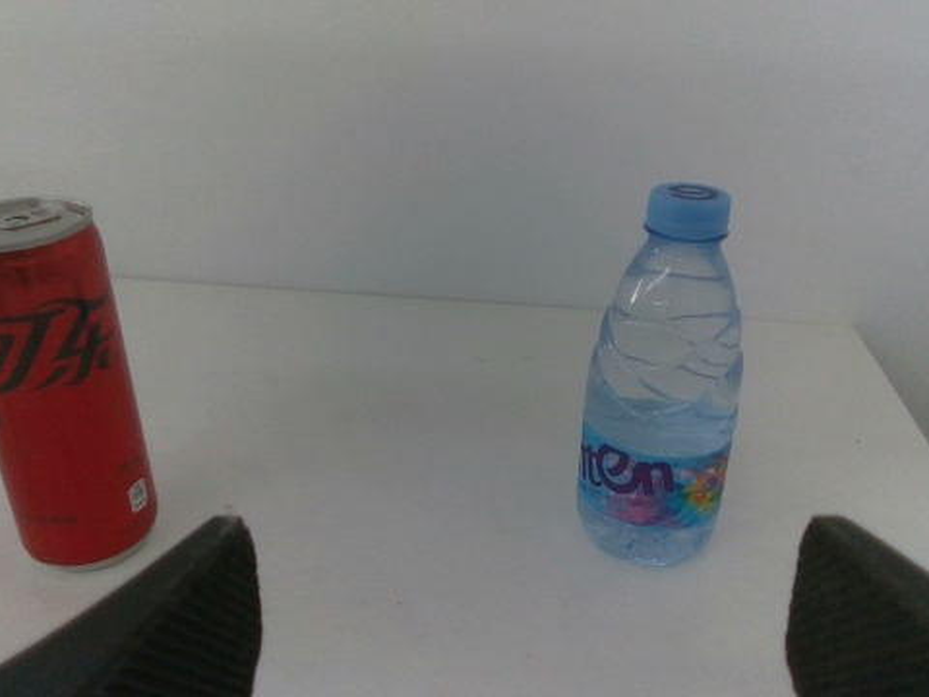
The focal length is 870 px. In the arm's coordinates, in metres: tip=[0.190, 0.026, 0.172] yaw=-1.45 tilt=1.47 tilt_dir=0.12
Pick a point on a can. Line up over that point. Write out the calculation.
Can: pixel (49, 388)
Going straight down, the gripper lands: below the image
Gap right in the image: about -0.166 m
Gap up in the image: about 0.196 m
Image right, in the arm's axes = (cos(yaw), sin(yaw)) = (cos(-1.45), sin(-1.45)) = (0.121, -0.993)
Image up, in the arm's axes = (-sin(yaw), cos(yaw)) = (0.993, 0.121)
Move = gap right * image right + gap up * image up = -0.166 * (0.121, -0.993) + 0.196 * (0.993, 0.121) = (0.175, 0.189) m
Target = tip + move = (0.190, 0.026) + (0.175, 0.189) = (0.365, 0.215) m
Distance to move = sqrt(0.175^2 + 0.189^2) = 0.258 m
Lined up to begin with (within 0.02 m)? 0.258 >= 0.02, so no
